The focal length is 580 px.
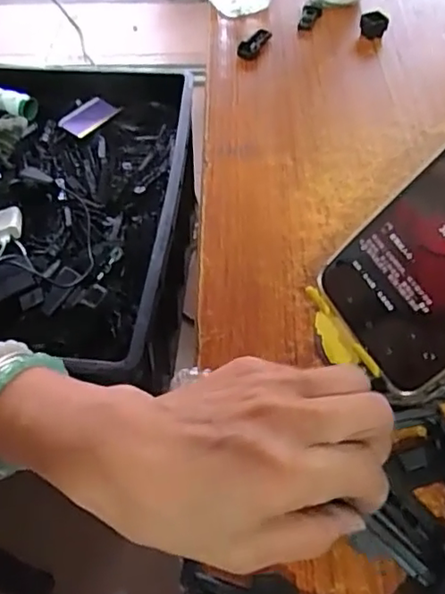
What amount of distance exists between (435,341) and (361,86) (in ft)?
1.01

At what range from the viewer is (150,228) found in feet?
2.78

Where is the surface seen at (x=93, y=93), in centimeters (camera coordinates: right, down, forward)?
(-23.3, -36.8, 101.0)

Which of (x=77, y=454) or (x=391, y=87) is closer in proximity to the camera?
(x=77, y=454)

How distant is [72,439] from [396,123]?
1.164ft

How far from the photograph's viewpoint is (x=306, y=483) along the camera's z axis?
0.717 feet

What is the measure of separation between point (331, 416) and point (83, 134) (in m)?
0.86

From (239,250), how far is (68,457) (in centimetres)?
18.2

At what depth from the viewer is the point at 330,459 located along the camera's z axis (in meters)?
0.23

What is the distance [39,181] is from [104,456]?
71.2 centimetres

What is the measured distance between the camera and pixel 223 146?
44.8 centimetres

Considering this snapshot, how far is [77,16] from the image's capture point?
5.549 feet

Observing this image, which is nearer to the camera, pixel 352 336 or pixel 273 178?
pixel 352 336

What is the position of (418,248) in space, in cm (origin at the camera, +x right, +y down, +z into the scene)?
(9.5, -2.4, 28.5)

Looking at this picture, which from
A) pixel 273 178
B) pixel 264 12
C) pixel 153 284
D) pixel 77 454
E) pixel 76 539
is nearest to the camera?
pixel 77 454

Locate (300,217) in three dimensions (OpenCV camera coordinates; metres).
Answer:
(0.054, -0.056, 0.400)

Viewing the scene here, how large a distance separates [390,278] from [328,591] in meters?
0.14

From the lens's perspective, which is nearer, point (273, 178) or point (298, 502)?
point (298, 502)

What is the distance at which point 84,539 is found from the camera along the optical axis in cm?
84.0

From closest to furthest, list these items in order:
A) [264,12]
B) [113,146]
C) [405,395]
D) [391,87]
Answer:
[405,395], [391,87], [264,12], [113,146]

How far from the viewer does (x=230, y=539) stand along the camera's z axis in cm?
22.9

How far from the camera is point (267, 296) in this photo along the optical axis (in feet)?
1.19

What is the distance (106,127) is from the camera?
978 millimetres
